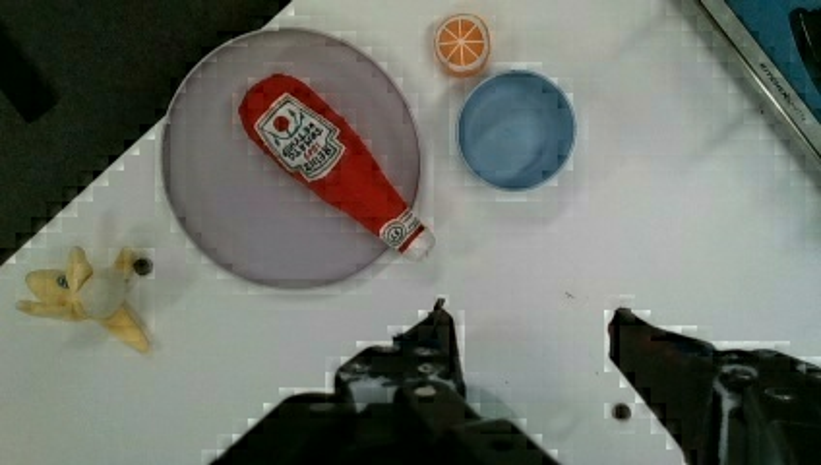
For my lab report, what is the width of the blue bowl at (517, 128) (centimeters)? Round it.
11 centimeters
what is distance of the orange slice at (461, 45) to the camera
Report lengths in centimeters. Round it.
57 centimeters
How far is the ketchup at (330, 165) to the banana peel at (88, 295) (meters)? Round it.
0.27 meters
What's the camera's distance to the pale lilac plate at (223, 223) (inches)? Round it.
23 inches
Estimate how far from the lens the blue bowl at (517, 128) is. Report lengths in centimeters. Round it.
58 centimeters
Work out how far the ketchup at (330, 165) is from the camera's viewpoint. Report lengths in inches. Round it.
21 inches
